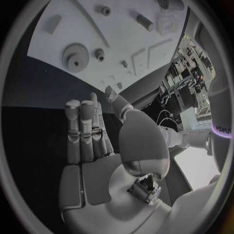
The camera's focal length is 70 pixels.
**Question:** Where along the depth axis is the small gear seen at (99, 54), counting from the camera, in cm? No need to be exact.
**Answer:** 12 cm

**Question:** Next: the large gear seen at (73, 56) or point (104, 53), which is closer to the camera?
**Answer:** the large gear seen at (73, 56)

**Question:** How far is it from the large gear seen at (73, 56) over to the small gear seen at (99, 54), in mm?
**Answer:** 56 mm

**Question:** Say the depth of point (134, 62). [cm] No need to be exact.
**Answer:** 19 cm

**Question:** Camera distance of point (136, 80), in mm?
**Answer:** 320 mm

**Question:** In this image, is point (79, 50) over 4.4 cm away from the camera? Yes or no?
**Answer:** yes

